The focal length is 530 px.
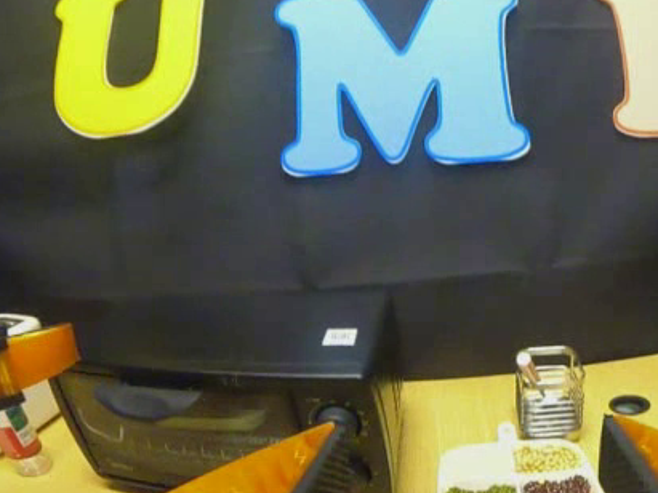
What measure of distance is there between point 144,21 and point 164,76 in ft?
0.403

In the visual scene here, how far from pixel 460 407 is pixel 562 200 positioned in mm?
348

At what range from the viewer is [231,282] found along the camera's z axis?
764mm

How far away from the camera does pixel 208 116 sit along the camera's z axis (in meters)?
0.725

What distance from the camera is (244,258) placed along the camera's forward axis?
751 mm

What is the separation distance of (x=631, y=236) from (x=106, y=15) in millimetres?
928

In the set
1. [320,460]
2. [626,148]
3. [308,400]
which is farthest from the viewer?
[626,148]

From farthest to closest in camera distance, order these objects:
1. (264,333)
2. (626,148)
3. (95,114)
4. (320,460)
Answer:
(95,114) → (626,148) → (264,333) → (320,460)

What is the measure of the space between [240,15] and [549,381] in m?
0.704

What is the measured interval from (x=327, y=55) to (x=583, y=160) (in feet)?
1.296

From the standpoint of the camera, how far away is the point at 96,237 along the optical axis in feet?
2.635

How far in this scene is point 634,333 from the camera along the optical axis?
647 mm

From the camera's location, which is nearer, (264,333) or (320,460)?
(320,460)

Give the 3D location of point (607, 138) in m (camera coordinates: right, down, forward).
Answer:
(0.377, -0.169, 0.614)

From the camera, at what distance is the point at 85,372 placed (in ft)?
1.443

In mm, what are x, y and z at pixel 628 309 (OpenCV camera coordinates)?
(425, 112, 645)

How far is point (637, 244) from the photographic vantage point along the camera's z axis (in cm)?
62.7

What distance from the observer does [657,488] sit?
0.088m

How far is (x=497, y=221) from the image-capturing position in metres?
0.665

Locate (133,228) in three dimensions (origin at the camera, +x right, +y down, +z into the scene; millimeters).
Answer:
(-318, -28, 784)

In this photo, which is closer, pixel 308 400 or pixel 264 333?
pixel 308 400

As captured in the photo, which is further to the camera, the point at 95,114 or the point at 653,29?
the point at 95,114

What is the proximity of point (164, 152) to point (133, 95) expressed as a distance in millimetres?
120
